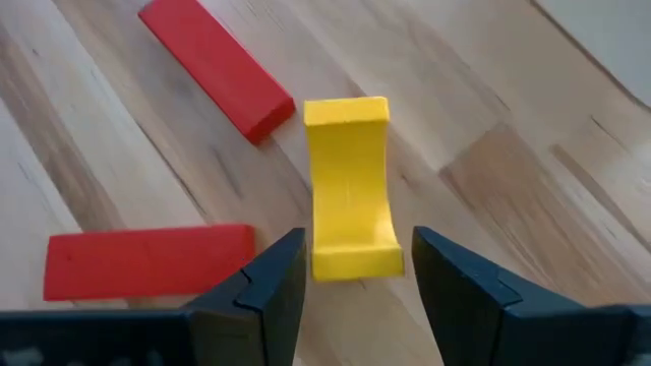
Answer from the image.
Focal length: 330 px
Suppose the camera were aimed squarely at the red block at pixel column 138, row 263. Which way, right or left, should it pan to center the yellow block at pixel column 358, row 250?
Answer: right
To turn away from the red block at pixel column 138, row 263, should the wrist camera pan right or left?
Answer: right
